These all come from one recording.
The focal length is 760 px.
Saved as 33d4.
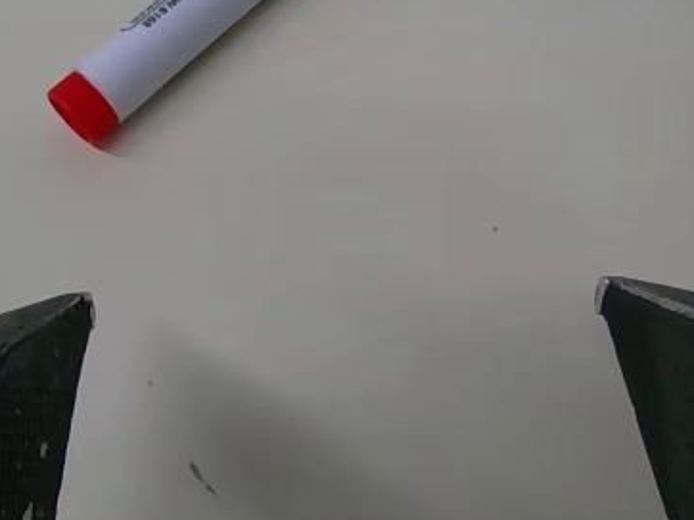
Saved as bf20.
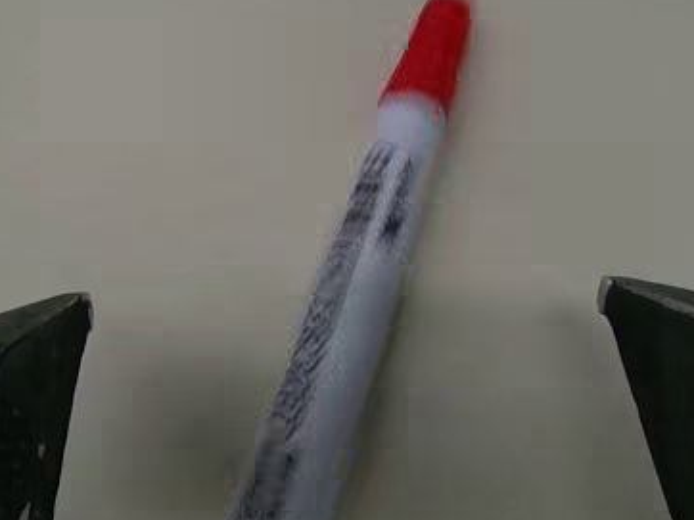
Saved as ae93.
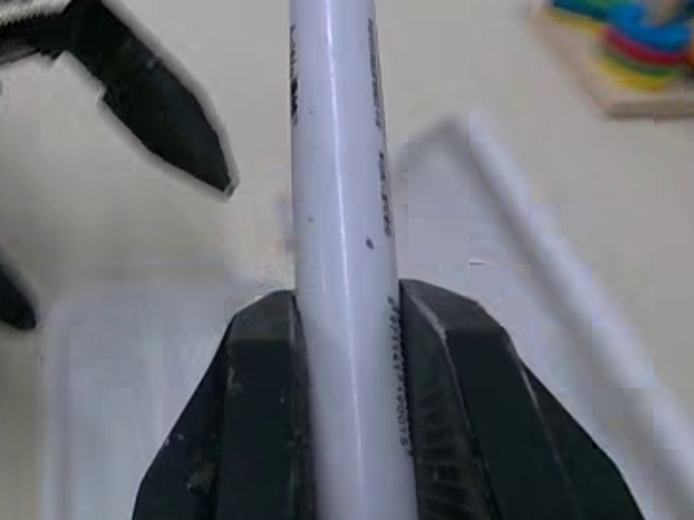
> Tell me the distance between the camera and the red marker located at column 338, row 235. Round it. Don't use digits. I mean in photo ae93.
ten centimetres
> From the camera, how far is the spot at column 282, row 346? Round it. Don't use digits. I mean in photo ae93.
eight centimetres
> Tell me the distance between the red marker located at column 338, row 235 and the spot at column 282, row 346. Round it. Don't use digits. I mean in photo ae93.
two centimetres
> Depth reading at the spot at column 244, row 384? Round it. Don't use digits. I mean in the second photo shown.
thirteen centimetres
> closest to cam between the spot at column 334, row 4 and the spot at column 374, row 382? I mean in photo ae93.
the spot at column 374, row 382
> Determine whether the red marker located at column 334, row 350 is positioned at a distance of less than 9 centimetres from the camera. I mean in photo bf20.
no
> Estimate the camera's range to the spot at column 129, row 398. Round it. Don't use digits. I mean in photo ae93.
twenty-five centimetres
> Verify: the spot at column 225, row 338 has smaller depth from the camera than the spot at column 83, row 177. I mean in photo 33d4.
yes
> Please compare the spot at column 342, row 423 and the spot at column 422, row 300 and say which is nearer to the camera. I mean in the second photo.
the spot at column 342, row 423
